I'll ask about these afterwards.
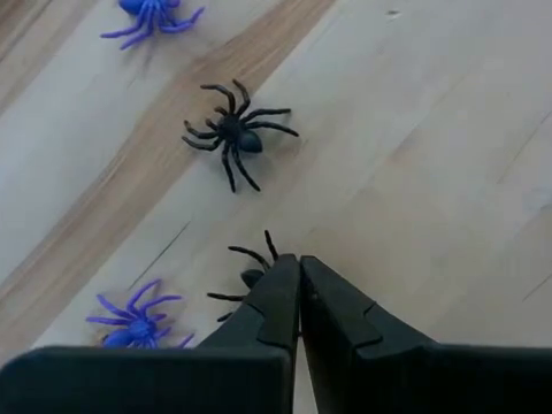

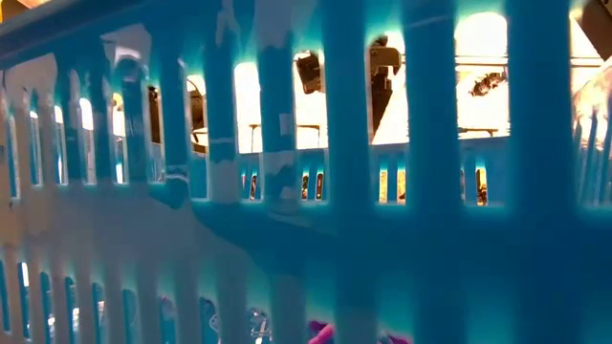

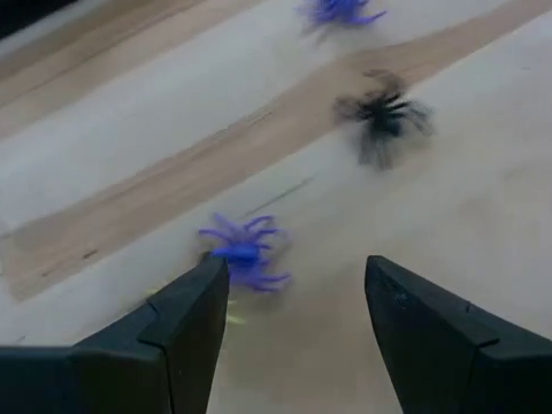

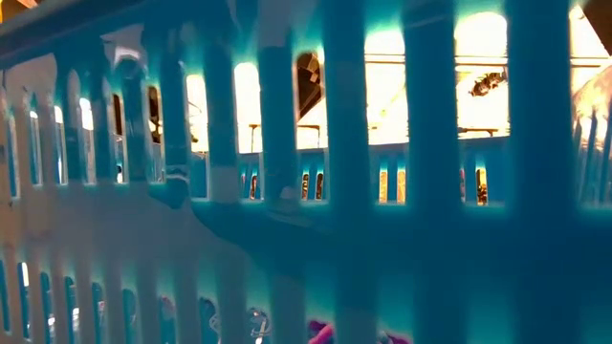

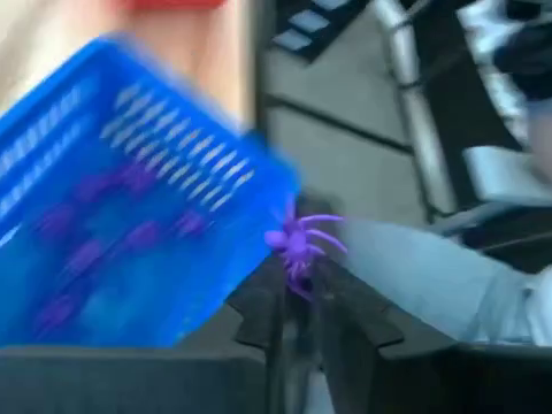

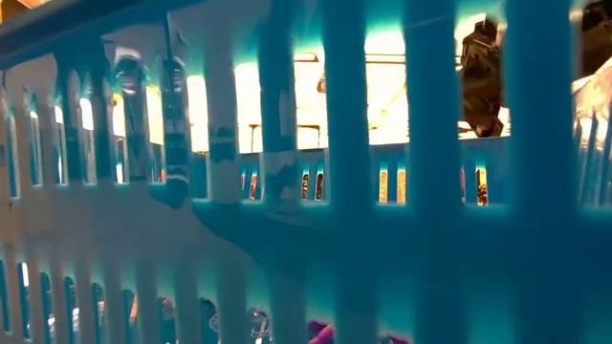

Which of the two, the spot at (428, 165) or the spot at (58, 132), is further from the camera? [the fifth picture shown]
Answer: spot at (428, 165)
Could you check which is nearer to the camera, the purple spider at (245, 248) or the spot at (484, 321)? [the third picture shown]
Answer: spot at (484, 321)
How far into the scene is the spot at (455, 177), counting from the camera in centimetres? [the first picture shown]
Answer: 11.3
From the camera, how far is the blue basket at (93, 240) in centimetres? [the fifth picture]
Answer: 17.9
